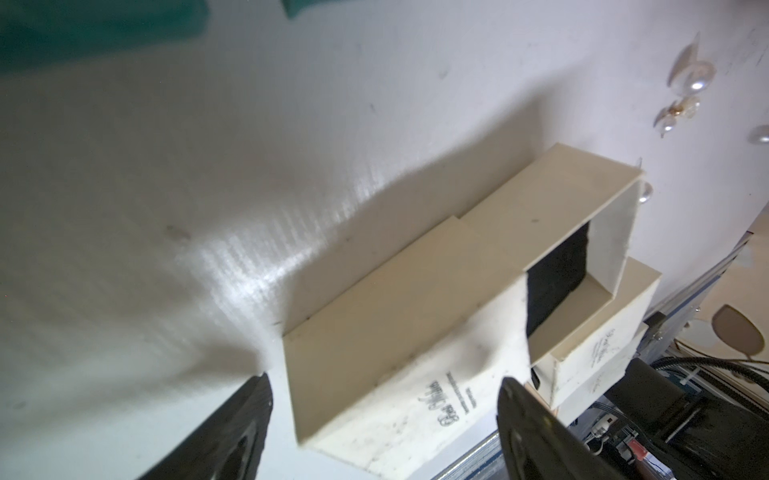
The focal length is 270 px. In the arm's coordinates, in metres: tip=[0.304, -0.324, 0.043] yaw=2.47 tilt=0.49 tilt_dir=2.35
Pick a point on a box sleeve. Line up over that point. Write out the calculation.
Box sleeve: pixel (374, 331)
Spot straight below the gripper: (381, 388)
Offset right in the picture ≈ -0.001 m
Offset up in the picture ≈ 0.025 m
Picture right, in the arm's axes = (cos(yaw), sin(yaw)) = (cos(2.47), sin(2.47)) = (-0.783, 0.622)
Picture up, in the arm's axes = (-sin(yaw), cos(yaw)) = (-0.622, -0.783)
Move = offset right * picture right + offset up * picture up = -0.001 * (-0.783, 0.622) + 0.025 * (-0.622, -0.783) = (-0.015, -0.020) m
New position = tip + move = (0.304, -0.324) + (-0.015, -0.020) = (0.289, -0.344) m
Length of the move = sqrt((-0.015)^2 + (-0.020)^2) = 0.025 m
Lined up already (within 0.02 m)? 0.025 >= 0.02, so no
